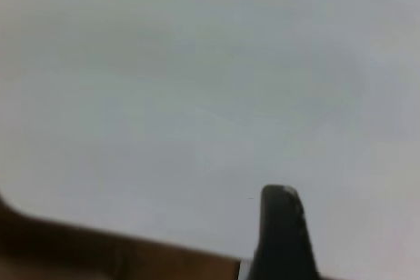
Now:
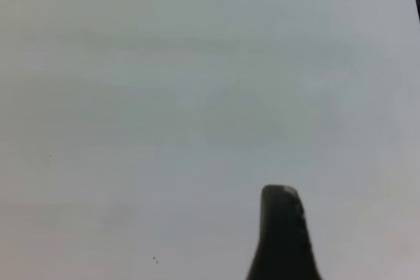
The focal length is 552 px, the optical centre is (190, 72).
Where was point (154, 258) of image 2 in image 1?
[203, 206]
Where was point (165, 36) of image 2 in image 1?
out of view
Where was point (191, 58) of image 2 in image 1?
[264, 18]
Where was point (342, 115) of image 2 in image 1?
[410, 97]
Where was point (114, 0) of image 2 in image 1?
out of view
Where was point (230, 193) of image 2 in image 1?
[285, 157]
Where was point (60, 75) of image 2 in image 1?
[135, 18]
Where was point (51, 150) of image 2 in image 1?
[119, 89]
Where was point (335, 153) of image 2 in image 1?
[397, 134]
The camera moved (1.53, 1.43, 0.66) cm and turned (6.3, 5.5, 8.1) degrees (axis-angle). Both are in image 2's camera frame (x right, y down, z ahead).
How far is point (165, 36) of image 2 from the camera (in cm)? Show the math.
In image 1: out of view, so can't triangulate
Depth ~ 54.2 cm
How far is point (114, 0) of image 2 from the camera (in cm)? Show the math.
In image 1: out of view, so can't triangulate
Depth ~ 56.1 cm
